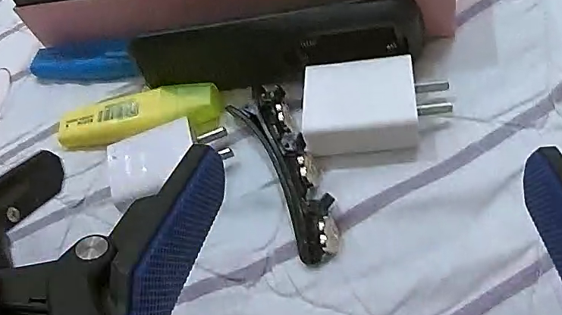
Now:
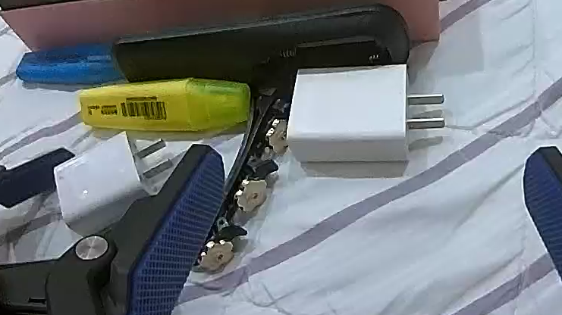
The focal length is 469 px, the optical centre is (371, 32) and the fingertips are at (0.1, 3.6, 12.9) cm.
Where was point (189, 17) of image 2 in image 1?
[207, 12]
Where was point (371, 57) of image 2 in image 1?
[388, 46]
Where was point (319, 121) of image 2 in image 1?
[332, 114]
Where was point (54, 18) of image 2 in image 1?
[70, 14]
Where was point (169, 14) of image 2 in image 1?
[187, 9]
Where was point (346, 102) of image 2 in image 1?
[359, 95]
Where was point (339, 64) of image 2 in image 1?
[350, 58]
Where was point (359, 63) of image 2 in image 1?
[371, 56]
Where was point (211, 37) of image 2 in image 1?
[230, 30]
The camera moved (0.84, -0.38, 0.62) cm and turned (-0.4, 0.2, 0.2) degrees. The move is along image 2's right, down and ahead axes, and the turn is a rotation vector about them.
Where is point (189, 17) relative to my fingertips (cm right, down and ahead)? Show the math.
In image 1: (207, 12)
Lens distortion: too large to triangulate
Depth by eye ≈ 23.3 cm
Right of the camera ≈ -9.6 cm
Down from the camera ≈ -0.8 cm
Offset = (right, down, depth) - fingertips = (-9.6, -0.8, 23.3) - (0.1, 3.6, 12.9) = (-9.7, -4.4, 10.4) cm
Would closing now pinch that exact spot? no
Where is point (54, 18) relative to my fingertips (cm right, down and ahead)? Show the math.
In image 1: (70, 14)
Lens distortion: too large to triangulate
Depth by eye ≈ 24.2 cm
Right of the camera ≈ -19.7 cm
Down from the camera ≈ -0.9 cm
Offset = (right, down, depth) - fingertips = (-19.7, -0.9, 24.2) - (0.1, 3.6, 12.9) = (-19.8, -4.5, 11.3) cm
Would closing now pinch that exact spot? no
